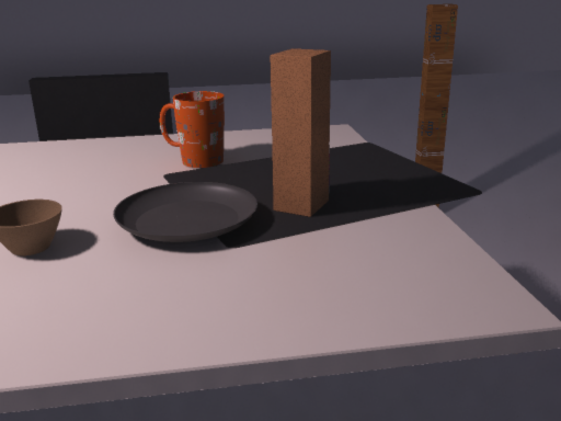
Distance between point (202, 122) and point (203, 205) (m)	0.218
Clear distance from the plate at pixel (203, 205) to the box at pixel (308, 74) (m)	0.030
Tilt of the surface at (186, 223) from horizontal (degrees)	0
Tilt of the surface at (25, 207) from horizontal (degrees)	71
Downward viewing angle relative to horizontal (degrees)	23
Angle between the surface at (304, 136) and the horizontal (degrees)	90
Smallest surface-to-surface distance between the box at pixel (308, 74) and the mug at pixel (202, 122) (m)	0.214
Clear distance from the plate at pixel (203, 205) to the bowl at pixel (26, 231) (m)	0.071
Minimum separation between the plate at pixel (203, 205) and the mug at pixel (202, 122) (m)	0.151
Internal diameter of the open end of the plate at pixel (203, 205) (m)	0.208
